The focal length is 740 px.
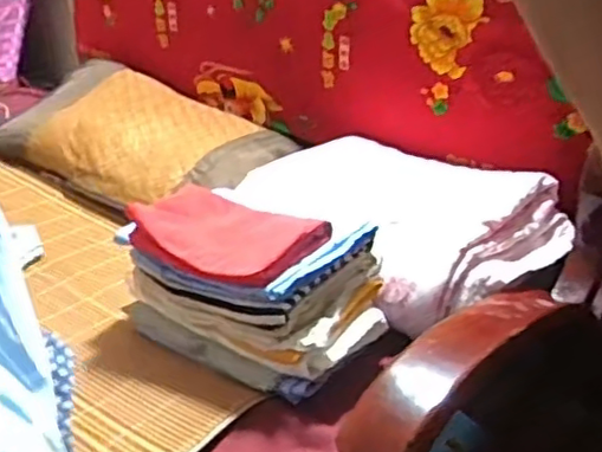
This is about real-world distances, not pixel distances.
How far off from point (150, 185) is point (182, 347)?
43.8 cm

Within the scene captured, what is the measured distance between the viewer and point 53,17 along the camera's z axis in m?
1.98

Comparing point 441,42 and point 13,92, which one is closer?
point 441,42

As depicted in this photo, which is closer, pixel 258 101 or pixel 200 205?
pixel 200 205

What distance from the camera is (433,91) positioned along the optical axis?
3.894ft

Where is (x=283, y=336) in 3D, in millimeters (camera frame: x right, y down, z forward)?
(-19, 121, 806)

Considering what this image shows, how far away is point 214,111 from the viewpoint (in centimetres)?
147.9

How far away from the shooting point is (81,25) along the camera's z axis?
173.7 centimetres

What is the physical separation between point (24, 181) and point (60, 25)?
2.447 feet

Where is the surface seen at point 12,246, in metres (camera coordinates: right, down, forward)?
(-0.438, 0.031, 1.117)

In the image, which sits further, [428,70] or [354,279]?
[428,70]

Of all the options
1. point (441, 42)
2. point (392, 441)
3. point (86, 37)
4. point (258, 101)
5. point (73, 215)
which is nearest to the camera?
point (392, 441)

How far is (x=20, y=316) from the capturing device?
39.4cm

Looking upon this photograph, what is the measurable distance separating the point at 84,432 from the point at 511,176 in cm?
65.2

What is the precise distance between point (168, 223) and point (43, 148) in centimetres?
60.3

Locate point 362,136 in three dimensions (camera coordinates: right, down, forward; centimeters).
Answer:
(11.0, -15.9, 131.8)

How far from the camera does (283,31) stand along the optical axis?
1.35m

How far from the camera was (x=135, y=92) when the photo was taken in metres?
1.50

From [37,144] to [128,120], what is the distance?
18.1 cm

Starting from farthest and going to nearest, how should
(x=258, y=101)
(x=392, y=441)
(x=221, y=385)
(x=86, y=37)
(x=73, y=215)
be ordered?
(x=86, y=37)
(x=258, y=101)
(x=73, y=215)
(x=221, y=385)
(x=392, y=441)

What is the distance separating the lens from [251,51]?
1.43 metres

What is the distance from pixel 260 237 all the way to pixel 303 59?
1.891 feet

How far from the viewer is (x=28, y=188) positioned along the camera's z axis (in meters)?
1.38
